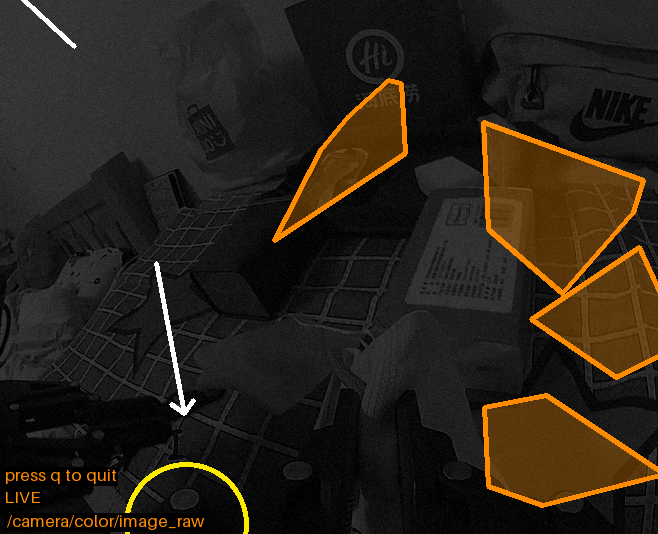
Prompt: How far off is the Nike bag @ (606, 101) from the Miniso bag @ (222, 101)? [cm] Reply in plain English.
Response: Approximately 52.7 cm.

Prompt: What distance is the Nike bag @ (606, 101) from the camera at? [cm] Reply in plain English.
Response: 31.6 cm from the camera.

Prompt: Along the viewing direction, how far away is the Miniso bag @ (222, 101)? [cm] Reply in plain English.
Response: 49.9 cm.

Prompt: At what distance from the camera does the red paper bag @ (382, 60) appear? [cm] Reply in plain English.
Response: The depth is 44.7 cm.

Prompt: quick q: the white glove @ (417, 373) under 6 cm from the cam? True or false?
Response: false

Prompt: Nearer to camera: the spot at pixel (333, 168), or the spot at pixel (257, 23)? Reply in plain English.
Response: The spot at pixel (333, 168).

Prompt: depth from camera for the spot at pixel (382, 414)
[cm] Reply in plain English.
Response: 10.7 cm, roughly.

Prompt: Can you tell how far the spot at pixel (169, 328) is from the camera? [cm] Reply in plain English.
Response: About 38.5 cm.

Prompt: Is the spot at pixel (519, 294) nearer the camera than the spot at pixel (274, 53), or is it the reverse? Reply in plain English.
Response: The spot at pixel (519, 294) is closest.

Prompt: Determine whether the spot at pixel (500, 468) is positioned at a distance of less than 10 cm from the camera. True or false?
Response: false

